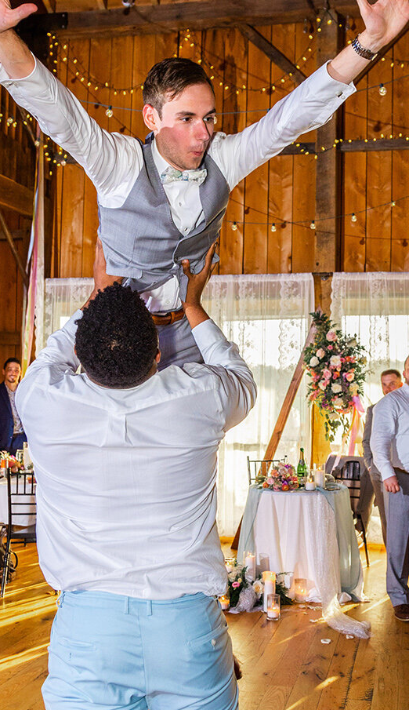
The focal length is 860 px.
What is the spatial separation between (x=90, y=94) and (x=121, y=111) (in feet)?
1.49

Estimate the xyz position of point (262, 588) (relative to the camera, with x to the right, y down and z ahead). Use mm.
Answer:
(410, 1660, 6205)

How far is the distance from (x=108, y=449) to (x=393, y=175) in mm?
7892

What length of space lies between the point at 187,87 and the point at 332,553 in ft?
15.4

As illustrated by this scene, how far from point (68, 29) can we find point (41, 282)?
9.51 feet

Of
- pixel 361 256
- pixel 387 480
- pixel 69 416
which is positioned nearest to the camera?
pixel 69 416

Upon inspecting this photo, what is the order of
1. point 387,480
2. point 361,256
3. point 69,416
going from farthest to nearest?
point 361,256
point 387,480
point 69,416

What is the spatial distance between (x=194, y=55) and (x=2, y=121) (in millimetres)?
2283

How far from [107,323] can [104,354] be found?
70 mm

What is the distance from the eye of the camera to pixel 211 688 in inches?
75.0

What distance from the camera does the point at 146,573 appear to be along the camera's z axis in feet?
6.17

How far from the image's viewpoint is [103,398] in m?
1.87

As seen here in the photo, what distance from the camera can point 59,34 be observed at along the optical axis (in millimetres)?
9769

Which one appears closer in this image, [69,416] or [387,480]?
[69,416]

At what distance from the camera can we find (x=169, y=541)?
1.92m

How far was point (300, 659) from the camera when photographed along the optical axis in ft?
16.7

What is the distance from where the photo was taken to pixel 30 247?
857 centimetres

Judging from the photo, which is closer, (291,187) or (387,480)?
(387,480)

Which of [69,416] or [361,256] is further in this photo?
[361,256]

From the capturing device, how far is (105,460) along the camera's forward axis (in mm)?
1880

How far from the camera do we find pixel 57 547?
1.97 metres

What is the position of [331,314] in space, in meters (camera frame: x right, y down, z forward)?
(1.33, -0.42, 9.04)

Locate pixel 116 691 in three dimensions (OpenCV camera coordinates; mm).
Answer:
(-190, 724, 1876)
